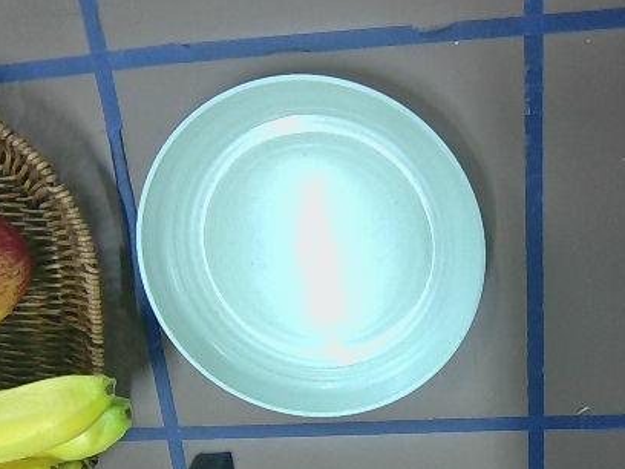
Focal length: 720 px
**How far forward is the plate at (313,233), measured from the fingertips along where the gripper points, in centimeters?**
Roughly 26.1 centimeters

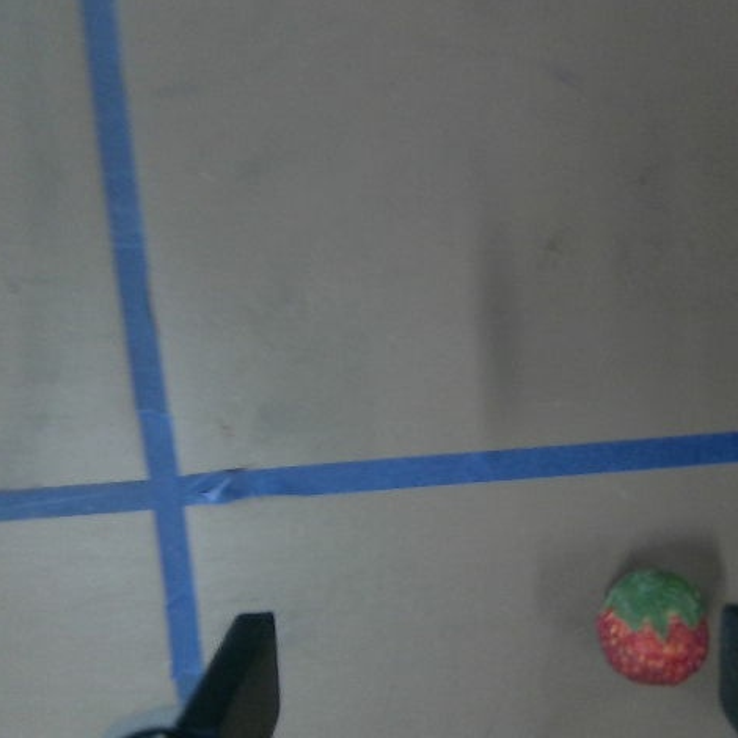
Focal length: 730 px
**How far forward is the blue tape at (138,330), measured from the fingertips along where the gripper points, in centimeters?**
Roughly 6.3 centimeters

